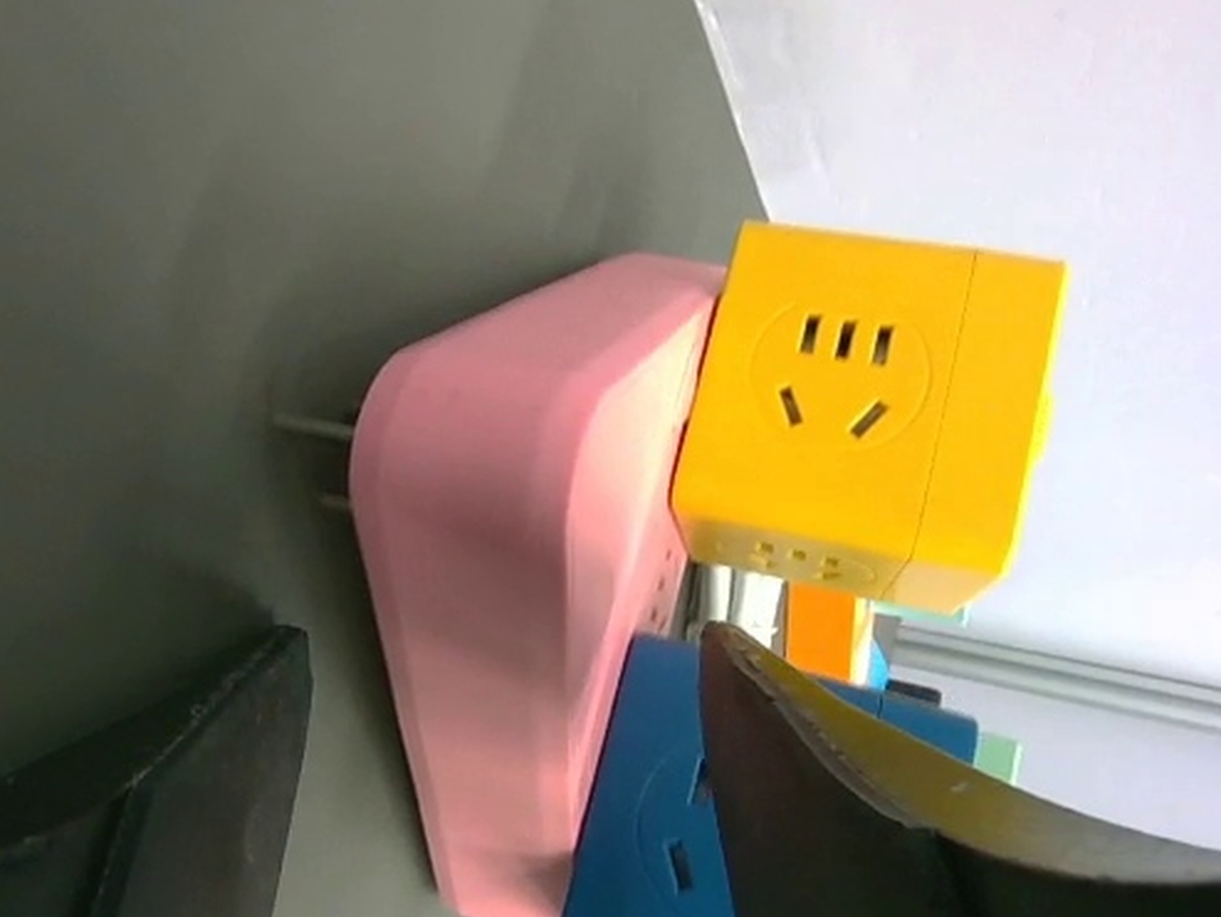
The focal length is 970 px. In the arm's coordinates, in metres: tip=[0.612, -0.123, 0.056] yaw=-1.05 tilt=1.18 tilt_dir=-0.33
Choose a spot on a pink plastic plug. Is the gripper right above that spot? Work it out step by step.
Pink plastic plug: pixel (515, 446)
Going straight down, the gripper lands at: (498, 647)
Gap right in the image ~ -0.020 m
Gap up in the image ~ 0.035 m
Image right, in the arm's axes = (cos(yaw), sin(yaw)) = (cos(-1.05), sin(-1.05)) = (0.498, -0.867)
Image up, in the arm's axes = (-sin(yaw), cos(yaw)) = (0.867, 0.498)
Move = gap right * image right + gap up * image up = -0.020 * (0.498, -0.867) + 0.035 * (0.867, 0.498) = (0.020, 0.035) m
Target = tip + move = (0.612, -0.123) + (0.020, 0.035) = (0.632, -0.088) m
Distance to move = sqrt(0.020**2 + 0.035**2) = 0.040 m
Lined up (within 0.02 m)? 0.040 >= 0.02, so no
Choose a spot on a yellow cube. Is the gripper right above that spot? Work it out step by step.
Yellow cube: pixel (871, 409)
Going straight down, the gripper lands at: (498, 647)
Gap right in the image ~ 0.047 m
Gap up in the image ~ 0.034 m
Image right, in the arm's axes = (cos(yaw), sin(yaw)) = (cos(-1.05), sin(-1.05)) = (0.498, -0.867)
Image up, in the arm's axes = (-sin(yaw), cos(yaw)) = (0.867, 0.498)
Move = gap right * image right + gap up * image up = 0.047 * (0.498, -0.867) + 0.034 * (0.867, 0.498) = (0.053, -0.024) m
Target = tip + move = (0.612, -0.123) + (0.053, -0.024) = (0.665, -0.147) m
Distance to move = sqrt(0.053**2 + (-0.024)**2) = 0.058 m
Lined up (within 0.02 m)? 0.058 >= 0.02, so no
